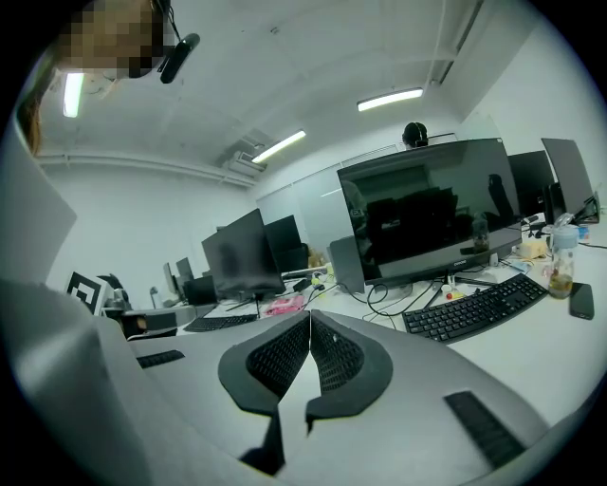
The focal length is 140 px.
In this image, the depth of the spot at pixel (392, 219) is roughly 0.366 m.
Measured from the camera, the spot at pixel (254, 272) is 0.632 m away.
Along the camera's viewing axis, the spot at pixel (399, 289) is 0.489 m out.
In this image, the depth of the spot at pixel (422, 262) is roughly 0.353 m.
